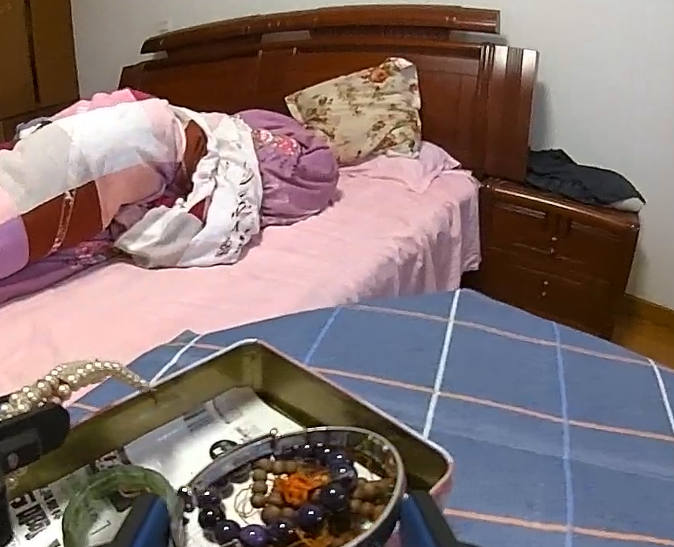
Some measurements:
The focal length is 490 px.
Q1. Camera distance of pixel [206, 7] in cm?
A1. 214.4 centimetres

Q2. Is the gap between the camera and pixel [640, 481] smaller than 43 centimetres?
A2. yes

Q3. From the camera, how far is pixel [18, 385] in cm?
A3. 53.0 centimetres

